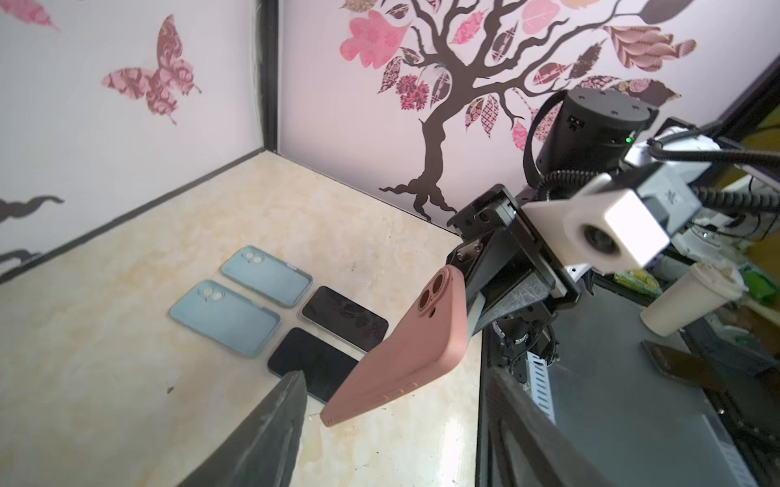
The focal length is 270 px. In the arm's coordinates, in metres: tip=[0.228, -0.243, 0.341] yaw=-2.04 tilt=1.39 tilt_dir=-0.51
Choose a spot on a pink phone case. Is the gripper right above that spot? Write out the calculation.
Pink phone case: pixel (404, 350)
Going straight down, the gripper lands: below the image
Gap right in the image ≈ 0.023 m
Gap up in the image ≈ 0.053 m
Image right, in the arm's axes = (cos(yaw), sin(yaw)) = (cos(-2.04), sin(-2.04)) = (-0.452, -0.892)
Image up, in the arm's axes = (-sin(yaw), cos(yaw)) = (0.892, -0.452)
Move = gap right × image right + gap up × image up = 0.023 × (-0.452, -0.892) + 0.053 × (0.892, -0.452) = (0.037, -0.044) m
Goal = tip + move = (0.228, -0.243) + (0.037, -0.044) = (0.265, -0.287) m
Length of the move = √(0.037² + (-0.044)²) = 0.057 m
Lined up (within 0.02 m)? 0.057 ≥ 0.02, so no
